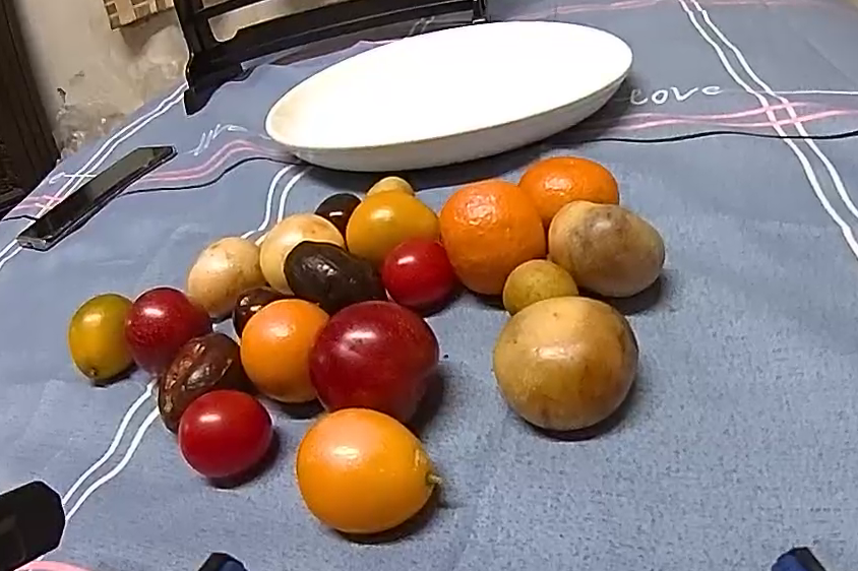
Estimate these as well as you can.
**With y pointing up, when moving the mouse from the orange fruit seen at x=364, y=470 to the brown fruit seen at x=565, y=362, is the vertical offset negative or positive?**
positive

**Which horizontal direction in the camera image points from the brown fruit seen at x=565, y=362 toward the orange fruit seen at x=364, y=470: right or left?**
left

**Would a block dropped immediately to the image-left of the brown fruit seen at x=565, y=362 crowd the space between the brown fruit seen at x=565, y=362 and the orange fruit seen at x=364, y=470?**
yes

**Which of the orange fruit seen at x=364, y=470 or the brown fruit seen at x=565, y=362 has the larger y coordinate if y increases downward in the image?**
the orange fruit

